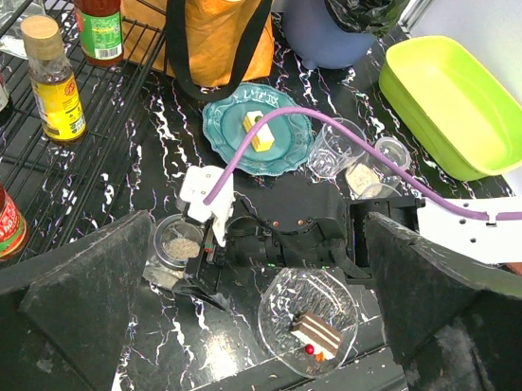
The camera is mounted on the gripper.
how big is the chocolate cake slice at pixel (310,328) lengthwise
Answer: 2.6 inches
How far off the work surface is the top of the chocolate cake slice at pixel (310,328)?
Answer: 1.2 inches
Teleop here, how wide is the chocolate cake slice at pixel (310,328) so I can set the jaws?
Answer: 1.4 inches
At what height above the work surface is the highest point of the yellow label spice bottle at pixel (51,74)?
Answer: 11.6 inches
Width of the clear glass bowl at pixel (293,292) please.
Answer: 5.8 inches
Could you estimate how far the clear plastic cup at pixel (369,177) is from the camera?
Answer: 25.4 inches
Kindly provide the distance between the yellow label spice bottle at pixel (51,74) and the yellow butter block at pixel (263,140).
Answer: 14.1 inches
